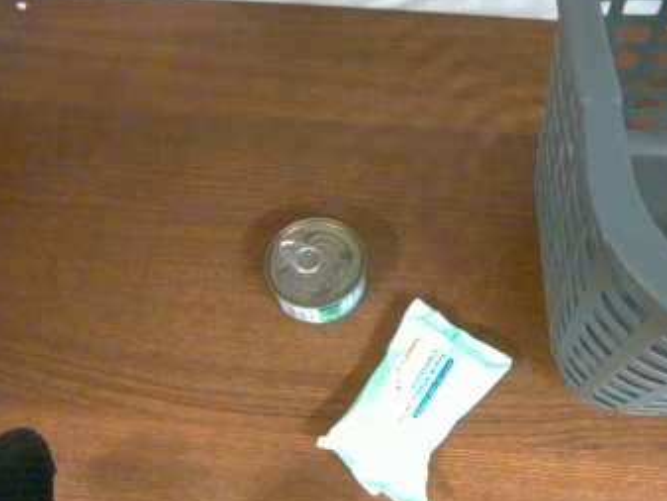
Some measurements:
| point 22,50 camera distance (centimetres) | 65.8 |
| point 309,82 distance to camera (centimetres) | 61.3 |
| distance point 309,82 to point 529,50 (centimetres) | 21.7 |
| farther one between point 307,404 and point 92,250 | point 92,250 |
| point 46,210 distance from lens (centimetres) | 57.0 |
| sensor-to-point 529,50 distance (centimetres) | 61.0 |
